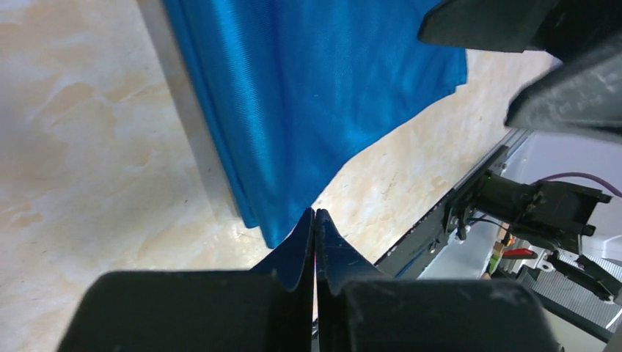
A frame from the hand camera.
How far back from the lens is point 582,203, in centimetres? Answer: Approximately 39.1 centimetres.
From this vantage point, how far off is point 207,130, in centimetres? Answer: I'd say 14.3 centimetres.
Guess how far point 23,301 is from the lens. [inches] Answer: Depth: 4.6 inches.
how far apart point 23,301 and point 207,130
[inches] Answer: I'd say 3.7 inches.
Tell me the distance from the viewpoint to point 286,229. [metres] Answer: It's roughly 0.180 metres from the lens.
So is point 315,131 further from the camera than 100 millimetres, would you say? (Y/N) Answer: Y
